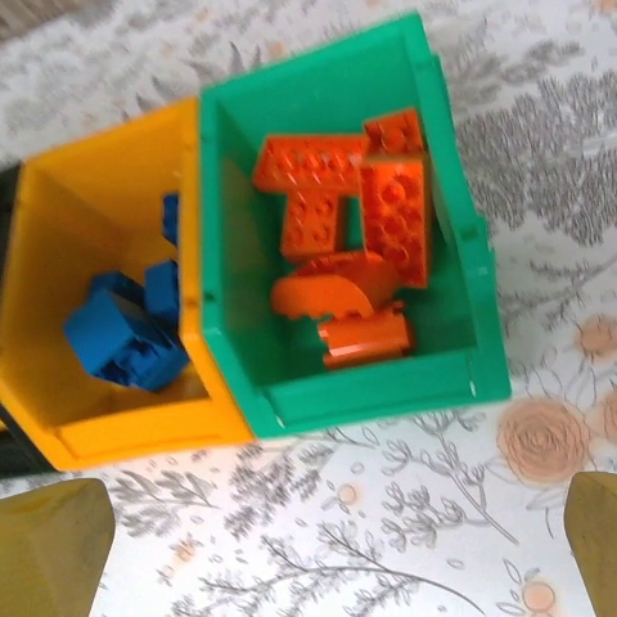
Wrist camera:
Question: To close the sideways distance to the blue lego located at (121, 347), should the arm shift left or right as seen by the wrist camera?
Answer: left

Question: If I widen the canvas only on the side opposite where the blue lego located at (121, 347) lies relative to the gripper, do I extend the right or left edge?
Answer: right

